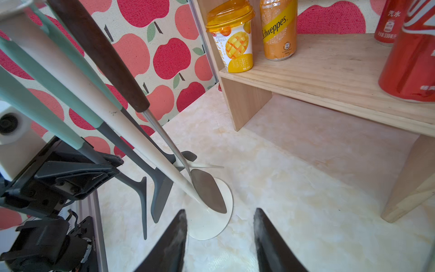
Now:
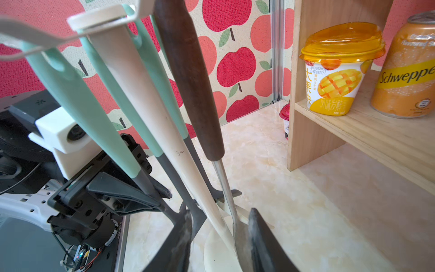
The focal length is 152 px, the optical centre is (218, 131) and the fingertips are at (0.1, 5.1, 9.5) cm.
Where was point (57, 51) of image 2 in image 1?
out of view
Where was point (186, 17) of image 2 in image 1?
[74, 0]
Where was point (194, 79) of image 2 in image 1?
[98, 45]
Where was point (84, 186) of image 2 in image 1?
[32, 176]
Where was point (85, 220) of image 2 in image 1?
[44, 210]
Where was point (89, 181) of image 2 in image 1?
[36, 170]
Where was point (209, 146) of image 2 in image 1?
[132, 99]
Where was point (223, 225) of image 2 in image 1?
[182, 178]
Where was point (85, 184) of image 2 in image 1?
[33, 174]
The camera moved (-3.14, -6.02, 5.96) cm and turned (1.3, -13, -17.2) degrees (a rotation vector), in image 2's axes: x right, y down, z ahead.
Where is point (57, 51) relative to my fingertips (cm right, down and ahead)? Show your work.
Same point in image 1: out of view, so can't triangulate
Estimated depth ≈ 8.6 cm
Right of the camera ≈ -9.1 cm
Down from the camera ≈ -4.2 cm
Offset = (right, down, depth) - fingertips = (-9.1, -4.2, 8.6) - (0.1, 5.1, 9.5) = (-9.2, -9.3, -0.9) cm
Would the fingertips close on that exact spot? no
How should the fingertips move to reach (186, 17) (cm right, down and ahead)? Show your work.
Same point in image 1: (74, 0)
Lens distortion: small, but non-square pixels can throw off triangulation
Estimated depth ≈ 7.7 cm
Right of the camera ≈ -1.6 cm
Down from the camera ≈ -5.4 cm
Offset = (right, down, depth) - fingertips = (-1.6, -5.4, 7.7) - (0.1, 5.1, 9.5) = (-1.7, -10.5, -1.8) cm
Would the fingertips close on that exact spot? no
